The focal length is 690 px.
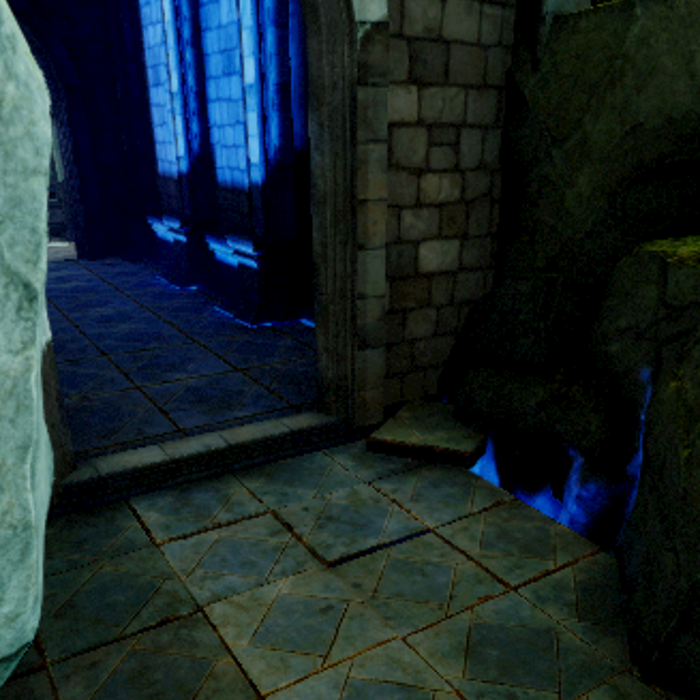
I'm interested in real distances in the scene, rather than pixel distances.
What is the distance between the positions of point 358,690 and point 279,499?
229cm

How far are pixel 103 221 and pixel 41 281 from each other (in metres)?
14.3

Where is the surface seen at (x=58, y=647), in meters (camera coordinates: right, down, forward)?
(-1.72, 1.77, 3.89)

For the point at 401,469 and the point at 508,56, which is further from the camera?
the point at 508,56

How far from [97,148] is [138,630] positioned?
13.7 m

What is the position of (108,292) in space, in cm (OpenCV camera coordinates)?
(-428, -93, 1265)

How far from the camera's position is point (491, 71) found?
22.3 feet

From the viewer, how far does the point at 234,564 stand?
474 centimetres

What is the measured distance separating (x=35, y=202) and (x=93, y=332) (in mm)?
7883

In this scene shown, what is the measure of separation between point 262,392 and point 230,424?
94cm

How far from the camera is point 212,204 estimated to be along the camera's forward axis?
1294 cm

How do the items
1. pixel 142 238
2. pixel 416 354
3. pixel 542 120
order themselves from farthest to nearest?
pixel 142 238 > pixel 416 354 > pixel 542 120

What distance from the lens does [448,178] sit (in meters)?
6.82

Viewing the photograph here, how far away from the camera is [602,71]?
20.2 feet

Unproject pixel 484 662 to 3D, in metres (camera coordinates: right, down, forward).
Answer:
(0.79, 1.83, 3.74)

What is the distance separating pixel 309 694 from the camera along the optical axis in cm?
350

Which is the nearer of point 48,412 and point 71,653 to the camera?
point 71,653

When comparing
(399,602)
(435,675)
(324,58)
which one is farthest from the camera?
(324,58)

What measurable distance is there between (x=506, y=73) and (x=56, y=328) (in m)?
7.03

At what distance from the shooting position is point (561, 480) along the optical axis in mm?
5523

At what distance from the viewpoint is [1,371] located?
253 centimetres

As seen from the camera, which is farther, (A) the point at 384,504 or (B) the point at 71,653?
(A) the point at 384,504

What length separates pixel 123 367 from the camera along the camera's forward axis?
8.51 m
